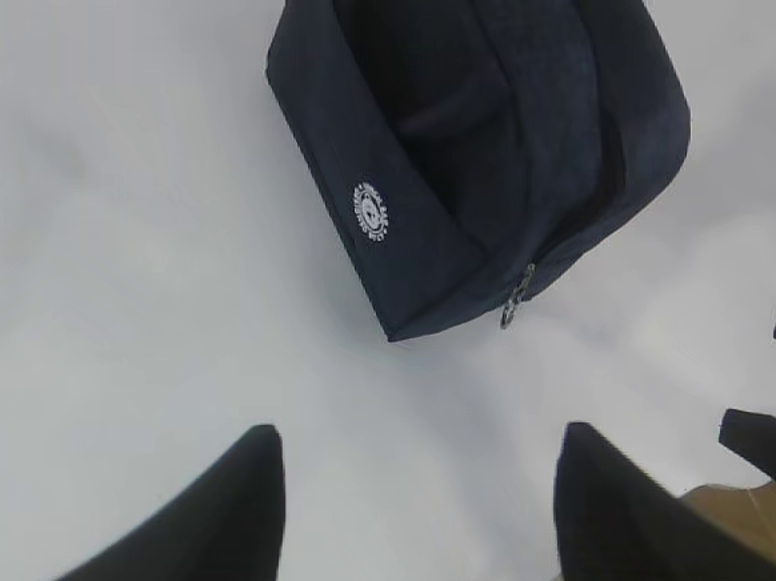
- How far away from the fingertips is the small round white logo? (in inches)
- The small round white logo sits 10.4 inches from the gripper's fingertips.
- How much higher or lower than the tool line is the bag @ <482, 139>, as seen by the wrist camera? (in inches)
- Aligning the fingers with the bag @ <482, 139>, as seen in the wrist camera, takes a vertical move of 1.4 inches up.
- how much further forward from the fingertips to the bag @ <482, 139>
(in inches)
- The approach-axis offset between the TCP and the bag @ <482, 139> is 7.6 inches.
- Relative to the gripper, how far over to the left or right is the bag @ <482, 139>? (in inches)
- The lateral move that lines the hand up with the bag @ <482, 139> is 1.1 inches right.
